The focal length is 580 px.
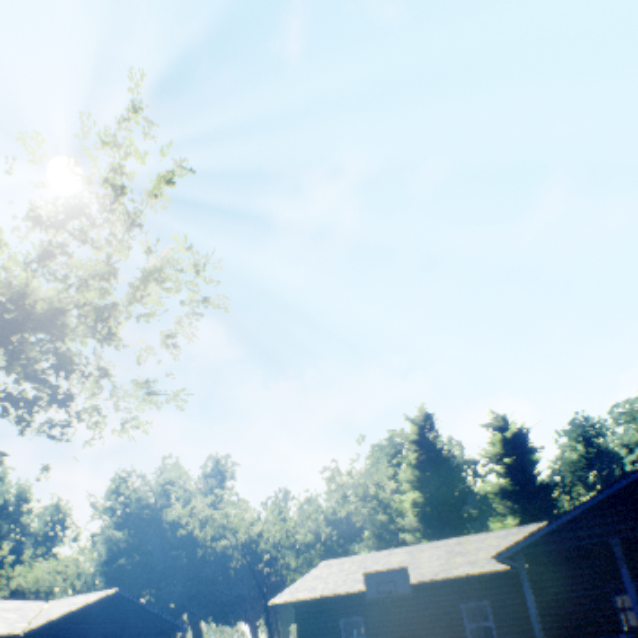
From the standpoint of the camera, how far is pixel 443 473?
2238 inches

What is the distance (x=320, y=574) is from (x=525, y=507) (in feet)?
121

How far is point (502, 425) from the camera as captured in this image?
61796mm

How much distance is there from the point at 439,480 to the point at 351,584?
36.9 m

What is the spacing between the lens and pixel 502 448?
59.5 metres

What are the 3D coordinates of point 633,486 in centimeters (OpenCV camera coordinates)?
(859, 475, 1607)

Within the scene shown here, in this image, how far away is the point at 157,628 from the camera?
103ft

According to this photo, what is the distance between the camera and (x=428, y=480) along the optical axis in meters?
56.8

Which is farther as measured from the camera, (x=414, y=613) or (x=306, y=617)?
(x=306, y=617)

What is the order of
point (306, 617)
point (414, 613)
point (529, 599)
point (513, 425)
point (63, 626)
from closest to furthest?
point (529, 599)
point (414, 613)
point (306, 617)
point (63, 626)
point (513, 425)

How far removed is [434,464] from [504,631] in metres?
37.2

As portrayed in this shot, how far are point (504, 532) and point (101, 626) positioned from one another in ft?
70.2

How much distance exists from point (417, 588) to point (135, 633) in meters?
18.2

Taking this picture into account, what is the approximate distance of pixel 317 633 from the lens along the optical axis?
73.4ft

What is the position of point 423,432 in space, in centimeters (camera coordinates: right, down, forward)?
(1048, 1206, 5877)

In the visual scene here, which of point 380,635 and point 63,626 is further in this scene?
point 63,626

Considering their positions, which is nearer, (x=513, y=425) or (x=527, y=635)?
(x=527, y=635)

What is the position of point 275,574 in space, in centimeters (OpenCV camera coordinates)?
(-505, 3006, 6281)

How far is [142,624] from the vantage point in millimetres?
30544

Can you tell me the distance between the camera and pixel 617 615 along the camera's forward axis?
18746 mm

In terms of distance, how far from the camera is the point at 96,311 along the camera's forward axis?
17846 millimetres

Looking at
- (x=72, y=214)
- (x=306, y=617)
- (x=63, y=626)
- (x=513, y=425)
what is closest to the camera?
(x=72, y=214)

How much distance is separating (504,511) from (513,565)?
147 feet
